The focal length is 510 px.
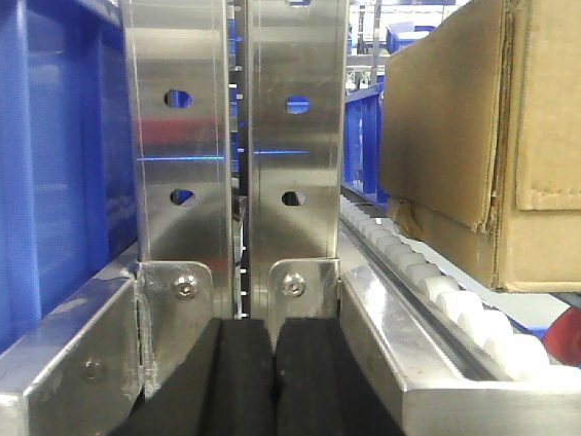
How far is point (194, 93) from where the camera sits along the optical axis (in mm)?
232

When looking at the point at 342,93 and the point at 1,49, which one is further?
the point at 342,93

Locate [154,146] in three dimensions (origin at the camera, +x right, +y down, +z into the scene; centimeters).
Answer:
(-6.5, -3.4, 23.9)

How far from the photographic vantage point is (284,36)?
0.233 m

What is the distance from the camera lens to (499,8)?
0.955 ft

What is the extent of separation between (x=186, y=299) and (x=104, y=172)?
96 millimetres

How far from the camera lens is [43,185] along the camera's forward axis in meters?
0.221

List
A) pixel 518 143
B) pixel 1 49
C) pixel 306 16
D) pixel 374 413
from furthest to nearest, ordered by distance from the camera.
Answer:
pixel 518 143, pixel 306 16, pixel 1 49, pixel 374 413

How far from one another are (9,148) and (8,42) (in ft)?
0.128

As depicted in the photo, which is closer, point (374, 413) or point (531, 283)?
point (374, 413)

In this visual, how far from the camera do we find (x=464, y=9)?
33.0 centimetres

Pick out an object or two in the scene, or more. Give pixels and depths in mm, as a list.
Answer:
- box [522, 136]: 308 mm

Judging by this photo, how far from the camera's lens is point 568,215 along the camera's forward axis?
1.059ft

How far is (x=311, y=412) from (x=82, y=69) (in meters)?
0.245

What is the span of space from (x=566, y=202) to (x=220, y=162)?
0.702ft

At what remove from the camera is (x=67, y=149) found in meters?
0.253

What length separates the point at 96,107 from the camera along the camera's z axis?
10.98 inches

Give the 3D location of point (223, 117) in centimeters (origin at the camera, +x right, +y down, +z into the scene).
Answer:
(-3.2, -4.7, 23.8)
